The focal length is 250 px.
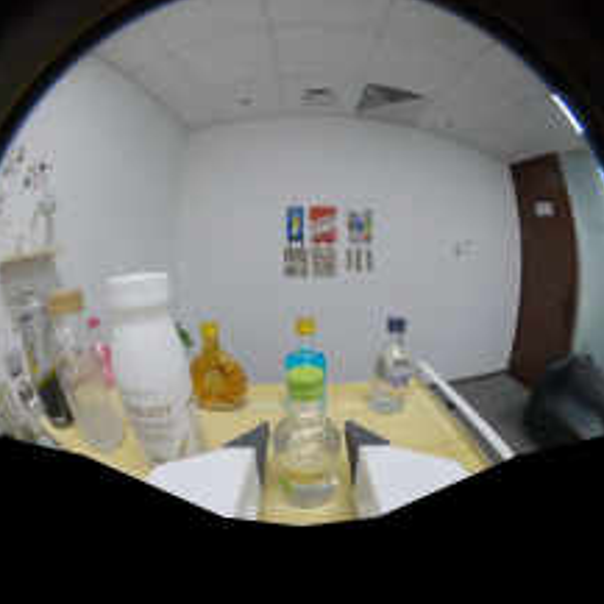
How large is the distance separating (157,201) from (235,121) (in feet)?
3.388

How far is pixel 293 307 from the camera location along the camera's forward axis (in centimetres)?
195.7

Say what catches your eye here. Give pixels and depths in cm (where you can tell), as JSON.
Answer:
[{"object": "dark blue cap", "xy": [396, 324], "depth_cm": 21.5}, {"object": "yellow cap", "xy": [304, 327], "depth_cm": 21.5}, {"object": "slim clear bottle", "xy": [84, 382]}, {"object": "round amber bottle", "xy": [218, 377], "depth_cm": 22.3}, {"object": "brown door", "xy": [552, 274]}, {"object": "tall white bottle marked ENJOY", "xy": [151, 368], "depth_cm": 10.6}]

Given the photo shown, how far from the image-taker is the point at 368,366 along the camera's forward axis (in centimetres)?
204.1

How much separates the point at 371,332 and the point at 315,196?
3.979 feet

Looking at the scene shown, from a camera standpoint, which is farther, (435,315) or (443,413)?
(435,315)

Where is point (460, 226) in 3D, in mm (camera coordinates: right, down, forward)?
(1466, -706, 1821)

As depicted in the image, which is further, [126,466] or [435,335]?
[435,335]

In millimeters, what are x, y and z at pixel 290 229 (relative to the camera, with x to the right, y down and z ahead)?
(-87, -569, 1853)

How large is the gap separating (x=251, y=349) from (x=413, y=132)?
2.518 metres

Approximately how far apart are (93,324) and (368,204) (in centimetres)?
196.3

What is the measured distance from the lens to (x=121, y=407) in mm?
209

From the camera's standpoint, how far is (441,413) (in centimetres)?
20.8

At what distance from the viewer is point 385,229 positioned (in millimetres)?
1845

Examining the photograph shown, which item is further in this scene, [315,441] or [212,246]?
[212,246]

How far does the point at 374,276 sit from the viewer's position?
191.0cm

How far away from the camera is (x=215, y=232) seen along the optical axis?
186.0 centimetres

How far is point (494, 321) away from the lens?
6.465 ft
